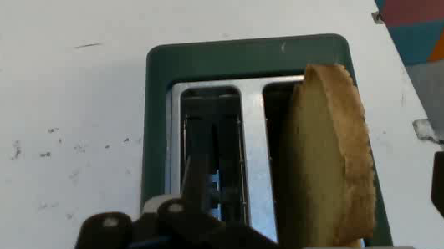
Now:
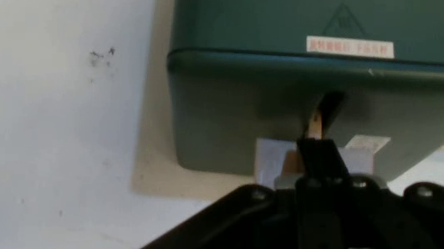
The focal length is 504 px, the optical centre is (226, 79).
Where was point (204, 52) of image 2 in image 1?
out of view
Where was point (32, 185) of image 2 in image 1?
out of view
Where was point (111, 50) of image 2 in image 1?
out of view
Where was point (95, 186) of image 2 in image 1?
out of view
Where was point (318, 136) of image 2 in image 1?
out of view
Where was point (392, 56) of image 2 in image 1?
out of view
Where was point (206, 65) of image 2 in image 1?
out of view
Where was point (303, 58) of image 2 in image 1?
out of view
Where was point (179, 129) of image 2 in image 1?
out of view
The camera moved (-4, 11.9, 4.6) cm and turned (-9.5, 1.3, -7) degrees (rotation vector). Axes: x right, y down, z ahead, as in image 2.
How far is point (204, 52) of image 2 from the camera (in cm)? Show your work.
Match in image 1: out of view, so can't triangulate
Depth ≈ 17.6 cm
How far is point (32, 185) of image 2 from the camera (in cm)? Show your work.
Match in image 1: out of view, so can't triangulate
Depth ≈ 31.0 cm
